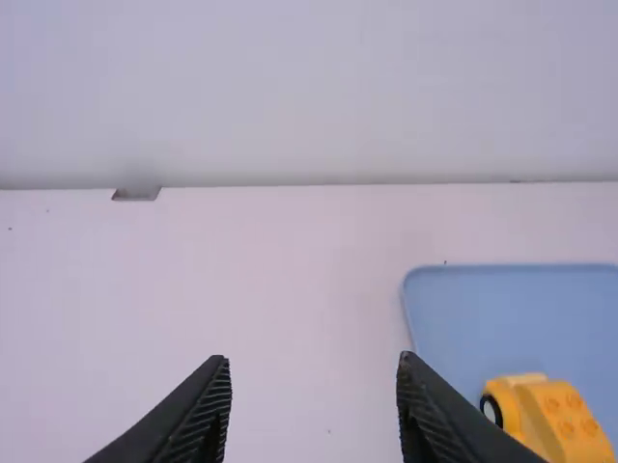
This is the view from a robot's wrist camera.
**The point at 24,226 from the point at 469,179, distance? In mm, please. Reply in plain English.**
The direct distance between the point at 24,226 and the point at 469,179 works out to 636 mm.

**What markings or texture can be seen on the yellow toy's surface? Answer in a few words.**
small round orange spots

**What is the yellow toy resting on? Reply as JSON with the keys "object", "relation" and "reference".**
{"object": "yellow toy", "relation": "on", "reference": "blue tray"}

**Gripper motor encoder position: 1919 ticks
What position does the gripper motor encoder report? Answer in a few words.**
1919 ticks

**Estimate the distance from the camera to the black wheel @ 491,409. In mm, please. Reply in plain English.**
From the viewpoint of this photo, the black wheel @ 491,409 is 298 mm away.

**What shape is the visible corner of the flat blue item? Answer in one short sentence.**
The visible corner is rounded.

